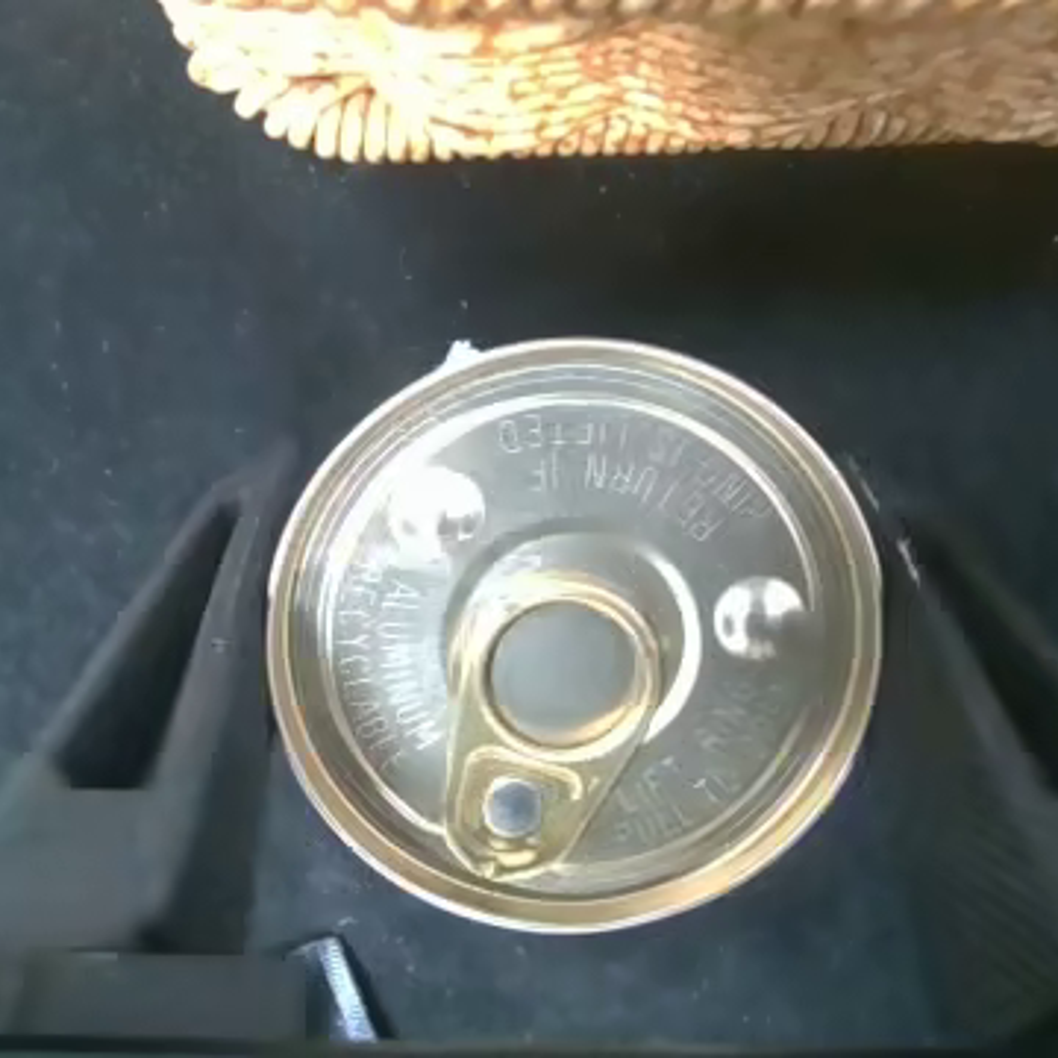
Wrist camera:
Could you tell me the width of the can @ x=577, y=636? Approx. 7.1 cm
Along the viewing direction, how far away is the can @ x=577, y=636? Approx. 10.8 cm
